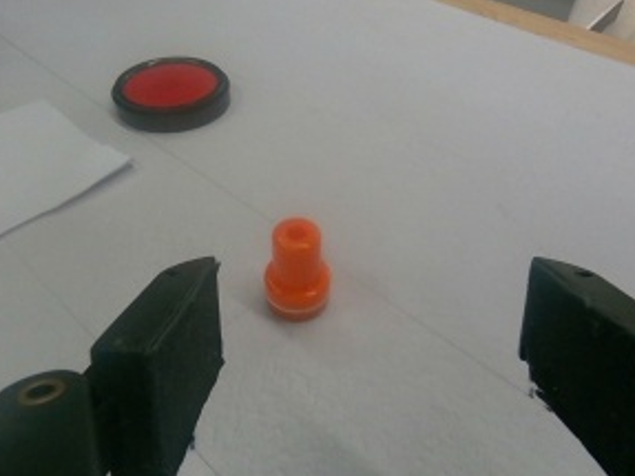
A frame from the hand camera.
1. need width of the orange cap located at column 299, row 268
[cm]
2.4 cm
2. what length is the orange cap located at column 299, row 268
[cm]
3.9 cm
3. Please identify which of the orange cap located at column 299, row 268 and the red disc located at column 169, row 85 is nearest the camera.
the orange cap
